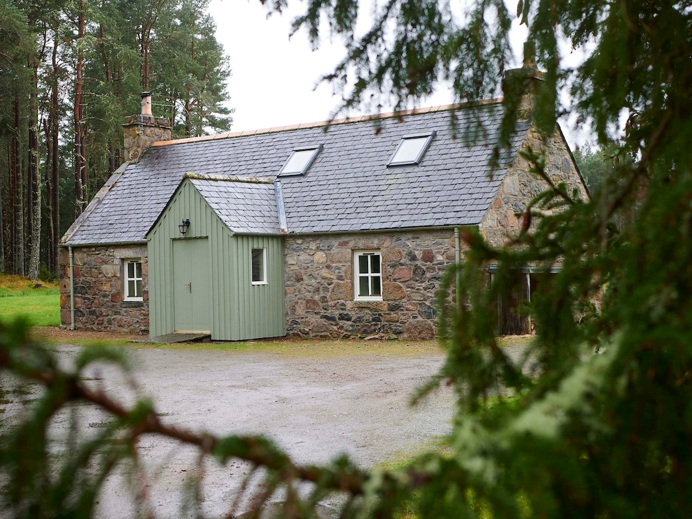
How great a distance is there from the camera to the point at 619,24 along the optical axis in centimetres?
256

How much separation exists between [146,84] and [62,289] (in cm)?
1930

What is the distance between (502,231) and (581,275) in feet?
45.3

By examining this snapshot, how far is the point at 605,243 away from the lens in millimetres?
2538

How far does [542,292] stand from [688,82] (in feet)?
3.05

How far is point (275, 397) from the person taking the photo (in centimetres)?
922

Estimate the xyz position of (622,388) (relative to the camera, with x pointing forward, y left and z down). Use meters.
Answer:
(1.61, -0.58, 0.27)

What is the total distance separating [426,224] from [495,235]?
1.39 metres

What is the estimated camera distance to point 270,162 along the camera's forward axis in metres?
19.1

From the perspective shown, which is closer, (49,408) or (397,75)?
(49,408)

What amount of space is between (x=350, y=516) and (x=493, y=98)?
2281 mm

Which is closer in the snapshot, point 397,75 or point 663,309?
point 663,309

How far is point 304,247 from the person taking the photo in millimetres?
16763

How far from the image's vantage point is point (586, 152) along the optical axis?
15.3 ft

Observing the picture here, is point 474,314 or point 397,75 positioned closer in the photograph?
point 474,314

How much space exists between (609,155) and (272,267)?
1318 centimetres

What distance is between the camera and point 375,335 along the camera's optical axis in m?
16.0

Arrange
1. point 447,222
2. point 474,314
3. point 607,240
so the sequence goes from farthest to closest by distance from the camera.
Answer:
point 447,222
point 607,240
point 474,314

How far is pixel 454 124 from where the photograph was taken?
350 centimetres

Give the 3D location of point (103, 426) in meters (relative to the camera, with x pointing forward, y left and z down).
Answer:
(1.74, 0.55, 0.38)

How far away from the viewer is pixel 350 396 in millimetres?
9211

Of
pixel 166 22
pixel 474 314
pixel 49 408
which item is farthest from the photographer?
pixel 166 22

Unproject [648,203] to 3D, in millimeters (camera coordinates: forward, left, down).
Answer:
(1842, -726, -134)
